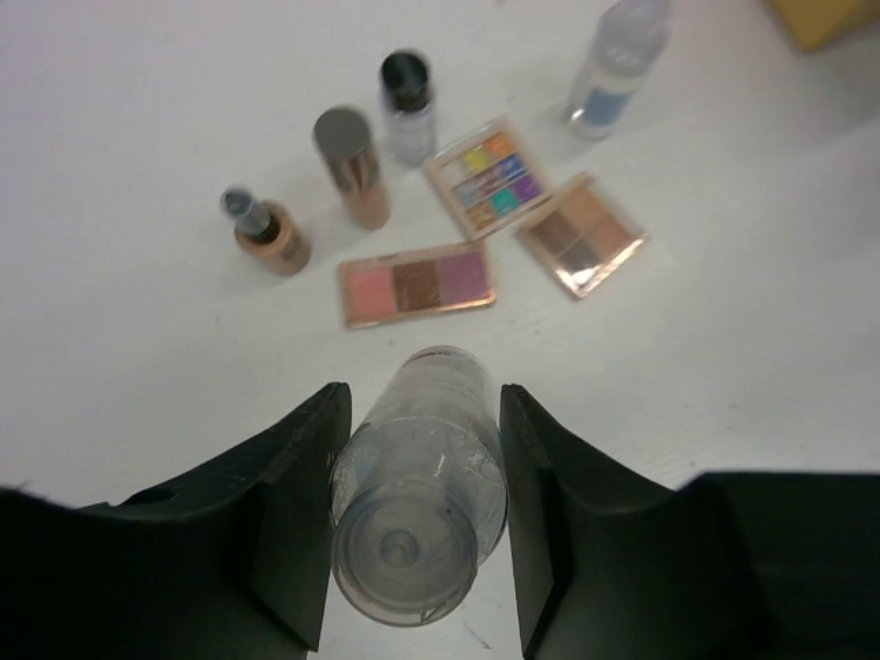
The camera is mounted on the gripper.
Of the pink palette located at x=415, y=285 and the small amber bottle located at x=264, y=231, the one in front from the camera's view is the small amber bottle.
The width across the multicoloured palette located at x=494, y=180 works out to 72 mm.
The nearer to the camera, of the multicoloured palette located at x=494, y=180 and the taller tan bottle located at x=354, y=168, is the taller tan bottle.
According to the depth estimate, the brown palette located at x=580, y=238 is 381 mm from the camera.
